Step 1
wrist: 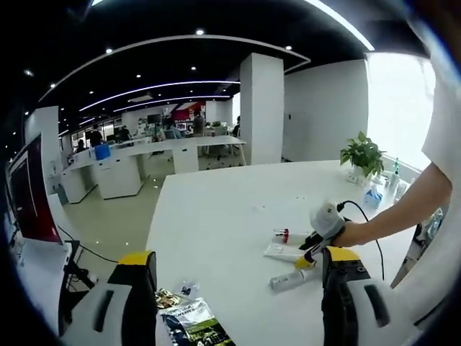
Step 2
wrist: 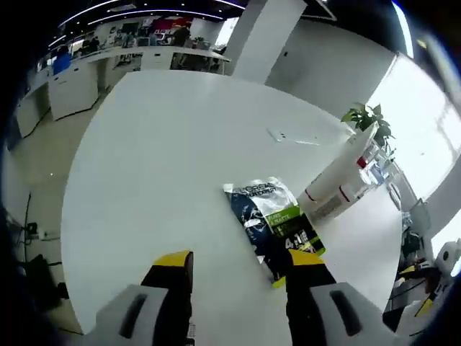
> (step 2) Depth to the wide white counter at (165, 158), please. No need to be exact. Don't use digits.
Twenty-two centimetres.
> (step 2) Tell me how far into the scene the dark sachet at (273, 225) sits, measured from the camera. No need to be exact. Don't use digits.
Twenty centimetres.
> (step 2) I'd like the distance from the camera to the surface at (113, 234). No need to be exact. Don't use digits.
Thirteen centimetres.
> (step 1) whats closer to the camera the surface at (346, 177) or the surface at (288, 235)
The surface at (288, 235).
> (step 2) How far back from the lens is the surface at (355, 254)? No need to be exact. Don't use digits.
Twenty-two centimetres.
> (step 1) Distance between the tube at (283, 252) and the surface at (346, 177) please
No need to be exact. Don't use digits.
Ninety-four centimetres.
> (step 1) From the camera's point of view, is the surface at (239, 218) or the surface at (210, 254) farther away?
The surface at (239, 218).
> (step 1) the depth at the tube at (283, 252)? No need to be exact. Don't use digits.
Forty-two centimetres.
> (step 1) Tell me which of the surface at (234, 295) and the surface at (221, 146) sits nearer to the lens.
The surface at (234, 295).
